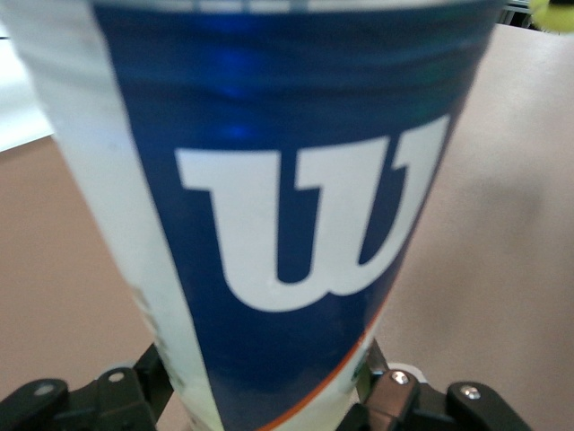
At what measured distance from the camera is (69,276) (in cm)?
25.6

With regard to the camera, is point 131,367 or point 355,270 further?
point 131,367

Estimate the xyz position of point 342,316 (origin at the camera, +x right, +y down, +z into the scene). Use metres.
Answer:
(0.012, 0.023, 0.082)

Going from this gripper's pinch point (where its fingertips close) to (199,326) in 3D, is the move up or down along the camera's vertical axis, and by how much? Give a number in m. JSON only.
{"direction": "up", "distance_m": 0.039}

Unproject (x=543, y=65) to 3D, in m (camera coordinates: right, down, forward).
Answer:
(0.496, -0.300, 0.675)

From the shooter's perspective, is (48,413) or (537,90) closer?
(48,413)

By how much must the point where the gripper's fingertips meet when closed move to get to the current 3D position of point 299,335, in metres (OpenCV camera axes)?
(0.012, -0.036, -0.085)

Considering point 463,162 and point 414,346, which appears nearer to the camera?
point 414,346

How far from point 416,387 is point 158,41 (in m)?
0.112

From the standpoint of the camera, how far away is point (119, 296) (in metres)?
0.244

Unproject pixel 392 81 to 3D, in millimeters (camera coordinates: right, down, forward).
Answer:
(16, -22, 55)

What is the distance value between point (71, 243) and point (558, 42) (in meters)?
1.054

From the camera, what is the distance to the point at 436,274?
0.891ft

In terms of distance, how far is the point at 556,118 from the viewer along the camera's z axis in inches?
19.52

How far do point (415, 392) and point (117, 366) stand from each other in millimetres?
95

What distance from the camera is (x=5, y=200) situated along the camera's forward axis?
12.44 inches

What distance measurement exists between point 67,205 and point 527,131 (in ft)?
1.807

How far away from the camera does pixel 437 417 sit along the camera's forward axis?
3.96 inches

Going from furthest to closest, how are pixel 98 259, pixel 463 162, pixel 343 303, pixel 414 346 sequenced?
pixel 463 162, pixel 98 259, pixel 414 346, pixel 343 303

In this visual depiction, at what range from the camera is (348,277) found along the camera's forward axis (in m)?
0.074

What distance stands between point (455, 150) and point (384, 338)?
0.284m

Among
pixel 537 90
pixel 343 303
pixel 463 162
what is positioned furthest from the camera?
pixel 537 90

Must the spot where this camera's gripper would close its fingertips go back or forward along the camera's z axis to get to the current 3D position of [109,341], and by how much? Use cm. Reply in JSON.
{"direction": "forward", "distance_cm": 5.4}

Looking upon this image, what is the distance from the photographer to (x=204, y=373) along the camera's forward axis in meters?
0.091

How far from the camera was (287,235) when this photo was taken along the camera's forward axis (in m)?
0.063

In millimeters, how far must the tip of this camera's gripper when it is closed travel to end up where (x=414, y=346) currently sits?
112
